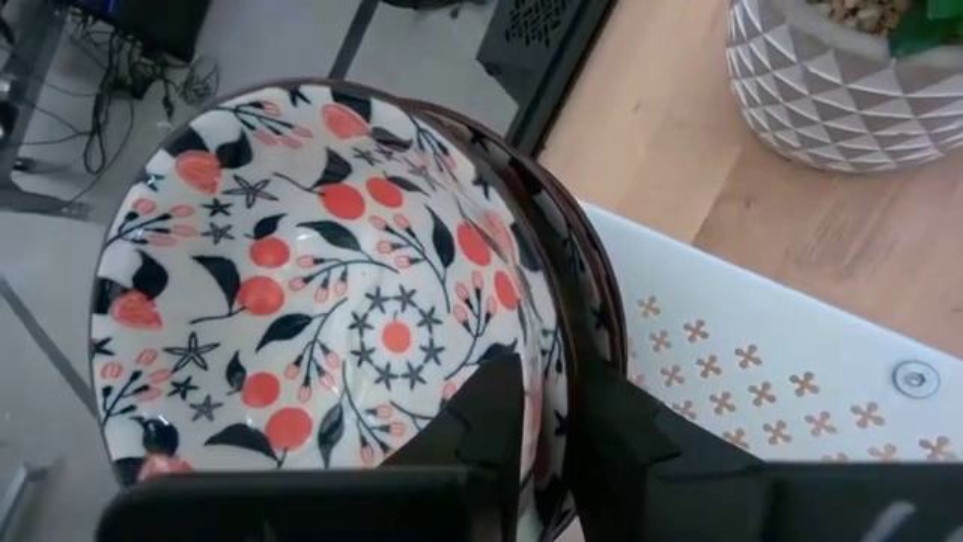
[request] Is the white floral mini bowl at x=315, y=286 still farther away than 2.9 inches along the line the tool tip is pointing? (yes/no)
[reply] No
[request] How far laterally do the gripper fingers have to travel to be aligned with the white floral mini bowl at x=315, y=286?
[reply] 0.06 meters left.
